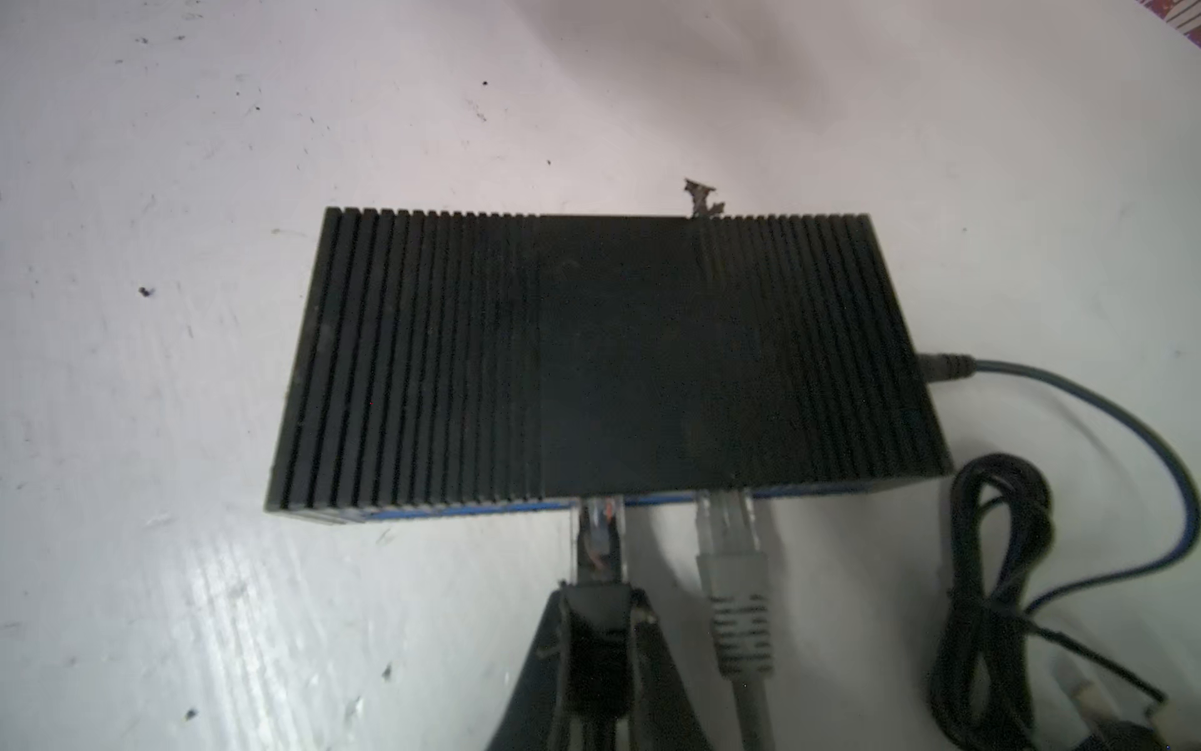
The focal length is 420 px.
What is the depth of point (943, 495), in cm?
11.8
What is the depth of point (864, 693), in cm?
9.9
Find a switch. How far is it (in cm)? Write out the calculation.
Position in the image: (604, 357)
Edge pixels: (294, 360), (919, 360)
Size in pixels = 919 − 294 = 625 px
Physical size ≈ 14.7 cm
Depth = focal length × physical size ÷ size in pixels = 420 × 14.7 ÷ 625 = 9.9 cm
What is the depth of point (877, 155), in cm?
16.3
